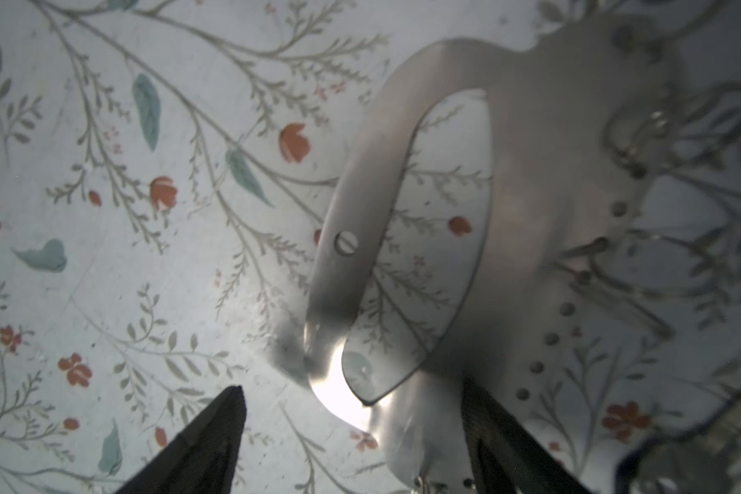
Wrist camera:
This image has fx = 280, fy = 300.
- Which horizontal direction does the metal key take toward the metal plate located at (558, 90) in this image, right or left?
- Left.
- With respect to the metal key, does the metal plate located at (558, 90) appear down or up in the frame?
- Up.
- moving the gripper 10 mm forward: do the fingertips end up past the metal plate located at (558, 90)? Return a boolean.
- False
